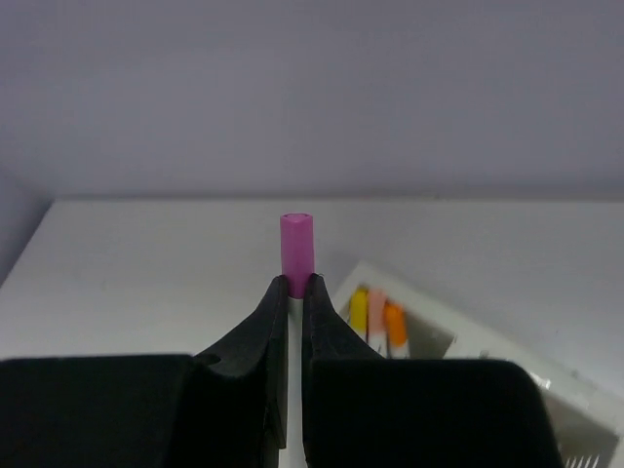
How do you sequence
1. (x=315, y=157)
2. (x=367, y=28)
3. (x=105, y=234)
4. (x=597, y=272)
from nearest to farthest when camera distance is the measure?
1. (x=367, y=28)
2. (x=597, y=272)
3. (x=315, y=157)
4. (x=105, y=234)

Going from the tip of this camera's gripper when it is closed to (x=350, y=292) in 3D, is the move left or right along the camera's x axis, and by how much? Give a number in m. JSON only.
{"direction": "right", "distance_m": 0.031}

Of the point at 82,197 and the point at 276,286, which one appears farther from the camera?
the point at 82,197

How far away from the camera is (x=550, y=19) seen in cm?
27.7

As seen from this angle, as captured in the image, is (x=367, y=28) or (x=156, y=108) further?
(x=156, y=108)

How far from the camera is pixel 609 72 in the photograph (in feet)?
0.991

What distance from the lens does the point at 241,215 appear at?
0.506m

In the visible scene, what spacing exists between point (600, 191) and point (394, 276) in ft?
0.760

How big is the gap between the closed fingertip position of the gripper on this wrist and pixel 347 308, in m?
0.131

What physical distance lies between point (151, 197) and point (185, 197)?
63 mm

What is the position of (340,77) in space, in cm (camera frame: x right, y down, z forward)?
(2.5, -14.6, 35.2)

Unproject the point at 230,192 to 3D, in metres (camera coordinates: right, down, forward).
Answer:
(-0.118, -0.063, 0.545)

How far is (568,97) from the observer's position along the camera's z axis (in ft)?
1.073

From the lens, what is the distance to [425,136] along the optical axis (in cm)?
39.7

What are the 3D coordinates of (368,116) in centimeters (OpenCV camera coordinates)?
(5.5, -12.1, 38.8)

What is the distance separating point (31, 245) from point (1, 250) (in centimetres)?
4.3

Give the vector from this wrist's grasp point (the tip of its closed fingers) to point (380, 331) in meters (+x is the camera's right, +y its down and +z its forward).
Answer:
(0.051, 0.046, 0.115)

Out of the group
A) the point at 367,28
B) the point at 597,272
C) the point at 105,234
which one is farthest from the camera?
the point at 105,234

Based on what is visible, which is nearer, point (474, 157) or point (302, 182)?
point (474, 157)

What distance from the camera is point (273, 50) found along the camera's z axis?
0.340m

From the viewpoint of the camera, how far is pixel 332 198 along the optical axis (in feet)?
1.583

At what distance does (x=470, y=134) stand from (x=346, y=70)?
14.0cm

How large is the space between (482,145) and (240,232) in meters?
0.297

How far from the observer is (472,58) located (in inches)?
12.35

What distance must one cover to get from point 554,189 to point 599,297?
0.414ft

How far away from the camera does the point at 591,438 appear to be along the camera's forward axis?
21.3 cm

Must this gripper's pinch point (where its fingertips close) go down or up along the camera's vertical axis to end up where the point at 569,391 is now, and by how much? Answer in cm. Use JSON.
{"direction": "down", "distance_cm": 6.7}
